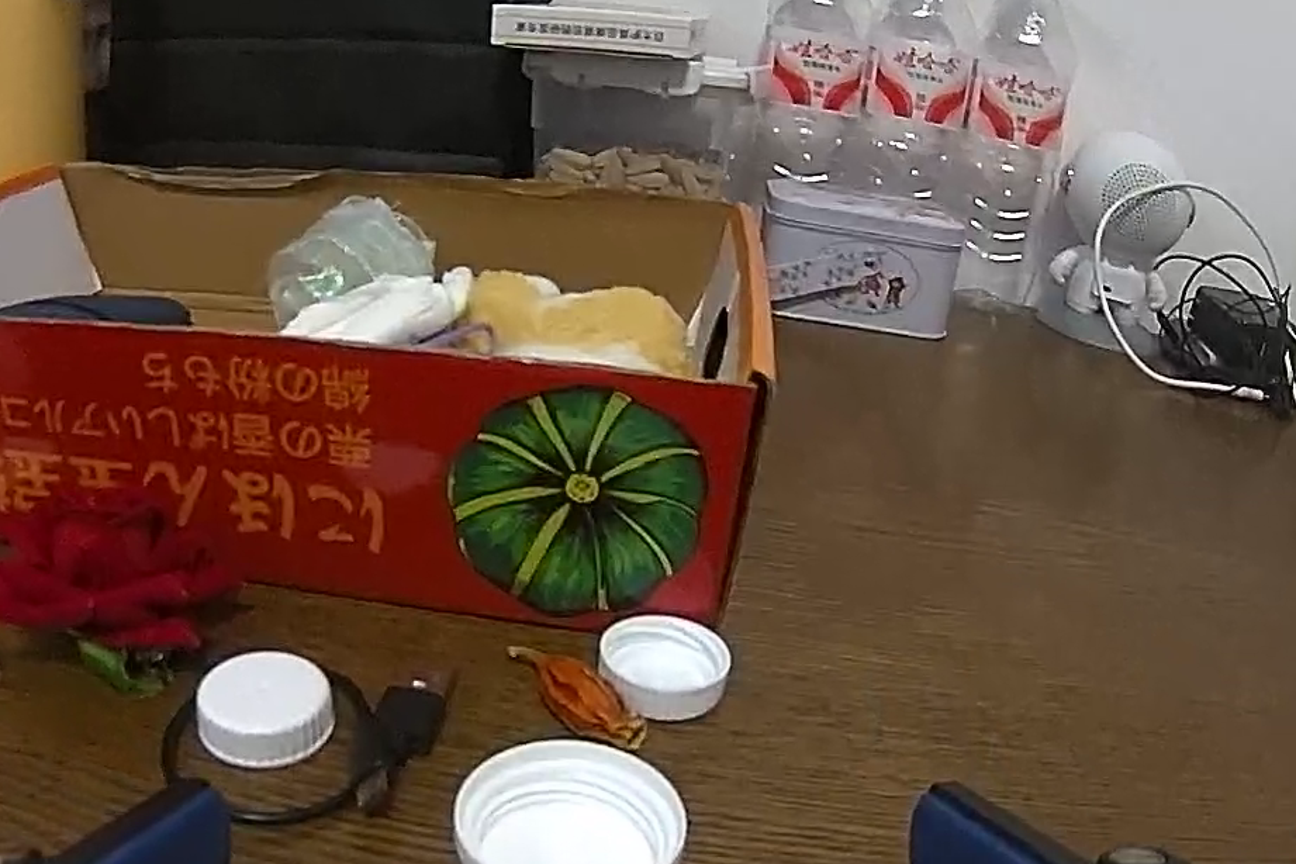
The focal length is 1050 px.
(1) Please state which is smaller in reality, the large white cap at [569, 859] or the smaller cap at [664, 669].
Solution: The smaller cap
(2) Does the red flower need to move down or up in the image so that it reaches the large white cap at [569, 859]?
Solution: Down
(3) If the red flower were picked up and set down at the smaller cap at [664, 669], which way would it have moved across the image: left or right?
Solution: Right
